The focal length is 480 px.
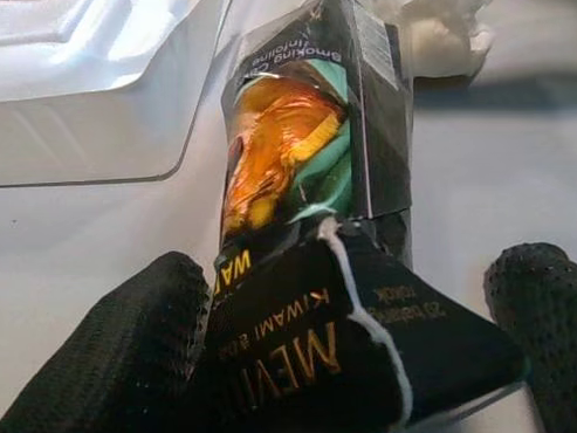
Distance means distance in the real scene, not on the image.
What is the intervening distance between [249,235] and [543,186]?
0.07 meters

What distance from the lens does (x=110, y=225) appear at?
0.13m

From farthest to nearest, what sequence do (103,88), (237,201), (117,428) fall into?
(103,88), (237,201), (117,428)

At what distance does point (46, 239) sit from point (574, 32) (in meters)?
0.16

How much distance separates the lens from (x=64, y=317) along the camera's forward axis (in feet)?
0.37

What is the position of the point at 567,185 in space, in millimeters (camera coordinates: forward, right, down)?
(109, 65, -7)

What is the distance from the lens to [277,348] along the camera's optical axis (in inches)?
2.53

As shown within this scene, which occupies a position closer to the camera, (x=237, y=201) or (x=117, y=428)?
(x=117, y=428)

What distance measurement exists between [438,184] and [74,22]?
0.332ft

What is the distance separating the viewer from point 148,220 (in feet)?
0.43

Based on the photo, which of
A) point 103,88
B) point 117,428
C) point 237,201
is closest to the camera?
point 117,428

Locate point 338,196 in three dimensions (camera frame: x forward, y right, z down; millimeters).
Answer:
(83, 9, -4)

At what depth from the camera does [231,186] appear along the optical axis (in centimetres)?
9.4

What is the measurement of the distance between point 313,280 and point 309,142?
0.112ft

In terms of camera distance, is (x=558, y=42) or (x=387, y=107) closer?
(x=387, y=107)

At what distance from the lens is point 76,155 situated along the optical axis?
0.445 feet

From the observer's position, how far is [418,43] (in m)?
0.13

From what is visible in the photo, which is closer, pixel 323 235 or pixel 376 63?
pixel 323 235

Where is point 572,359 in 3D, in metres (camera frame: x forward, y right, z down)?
(0.069, 0.043, 0.022)

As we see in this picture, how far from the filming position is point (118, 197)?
137 mm

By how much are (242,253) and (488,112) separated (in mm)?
85

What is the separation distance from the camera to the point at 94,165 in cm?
13.8

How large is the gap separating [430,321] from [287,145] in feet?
0.14
